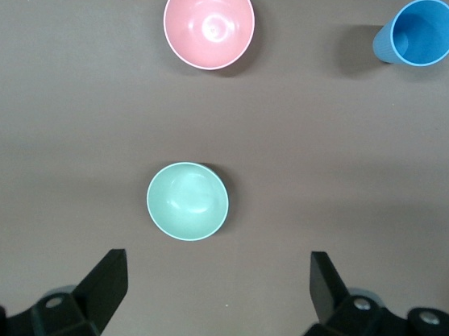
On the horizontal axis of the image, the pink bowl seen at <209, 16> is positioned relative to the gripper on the left.
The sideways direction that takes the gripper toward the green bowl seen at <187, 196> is left.
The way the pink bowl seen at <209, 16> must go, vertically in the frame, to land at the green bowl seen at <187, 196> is down.
